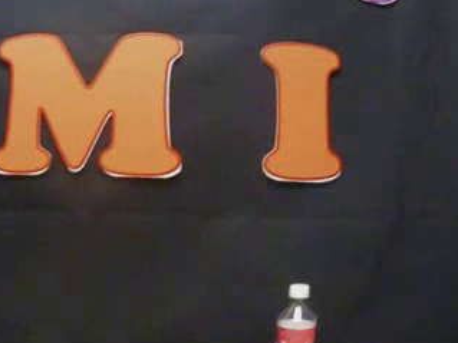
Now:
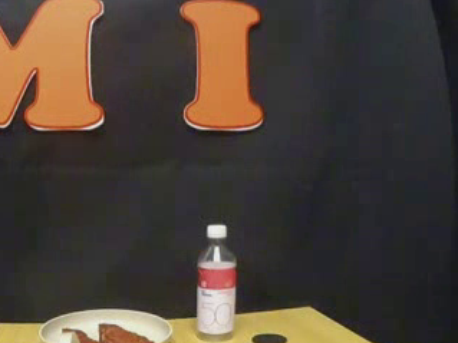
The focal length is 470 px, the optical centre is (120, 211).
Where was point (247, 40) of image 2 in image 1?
[328, 87]
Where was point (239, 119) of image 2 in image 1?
[317, 171]
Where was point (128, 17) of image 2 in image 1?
[207, 59]
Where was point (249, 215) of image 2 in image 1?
[322, 268]
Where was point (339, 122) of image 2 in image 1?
[414, 173]
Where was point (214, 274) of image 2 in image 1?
[294, 334]
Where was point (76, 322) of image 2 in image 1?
out of view
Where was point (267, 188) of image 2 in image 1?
[342, 241]
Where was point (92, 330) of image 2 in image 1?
out of view
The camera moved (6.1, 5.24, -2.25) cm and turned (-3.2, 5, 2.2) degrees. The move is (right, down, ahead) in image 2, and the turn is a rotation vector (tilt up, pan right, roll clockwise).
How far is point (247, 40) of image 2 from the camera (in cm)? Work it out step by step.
Match in image 1: (328, 87)
Lens distortion: too large to triangulate
Depth ≈ 83.2 cm
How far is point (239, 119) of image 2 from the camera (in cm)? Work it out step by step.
Match in image 1: (317, 171)
Lens distortion: too large to triangulate
Depth ≈ 84.2 cm
